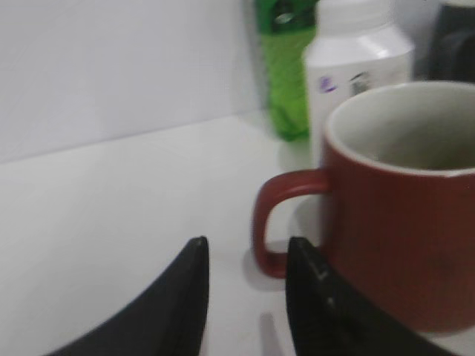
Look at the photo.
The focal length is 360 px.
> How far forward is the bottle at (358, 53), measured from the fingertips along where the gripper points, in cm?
About 10.4 centimeters, forward only.
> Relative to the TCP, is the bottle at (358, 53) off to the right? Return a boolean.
true
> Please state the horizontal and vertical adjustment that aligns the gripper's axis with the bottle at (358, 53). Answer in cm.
It's 6.2 centimeters to the right and 5.8 centimeters up.
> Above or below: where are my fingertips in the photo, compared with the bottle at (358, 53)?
The fingertips appear below the bottle at (358, 53) in the photo.
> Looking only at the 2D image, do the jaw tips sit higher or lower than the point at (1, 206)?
The jaw tips are lower in the 2D image.
